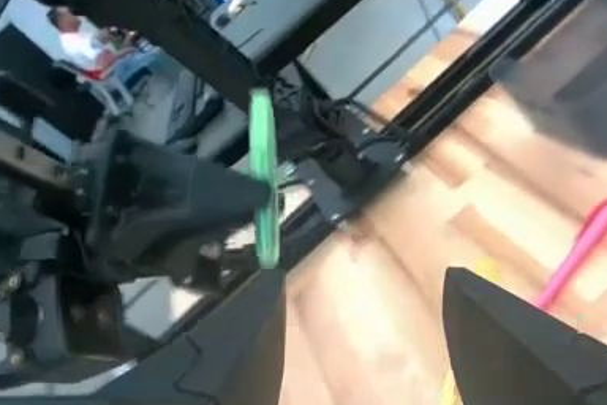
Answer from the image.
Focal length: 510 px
gripper lateral delta to the green marker at pixel 263,111 (cm): left: 3.8
the red marker at pixel 603,215 fingertip range (cm): 38.1
gripper approach distance the green marker at pixel 263,111 (cm): 15.2
